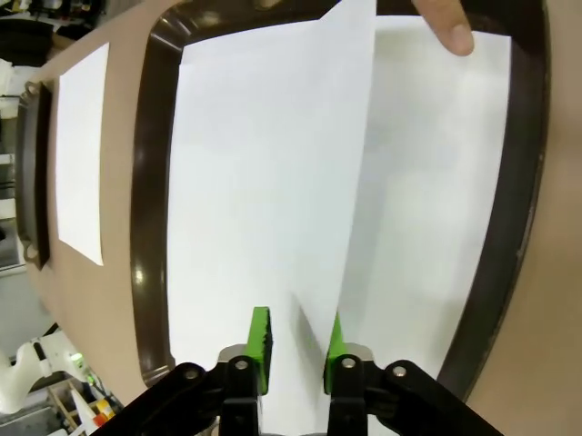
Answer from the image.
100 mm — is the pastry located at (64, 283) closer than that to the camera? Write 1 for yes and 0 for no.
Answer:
Not in the image
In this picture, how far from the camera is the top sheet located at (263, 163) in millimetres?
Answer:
214 mm
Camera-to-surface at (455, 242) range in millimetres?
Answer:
155 mm
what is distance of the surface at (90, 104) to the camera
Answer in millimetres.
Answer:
364 mm
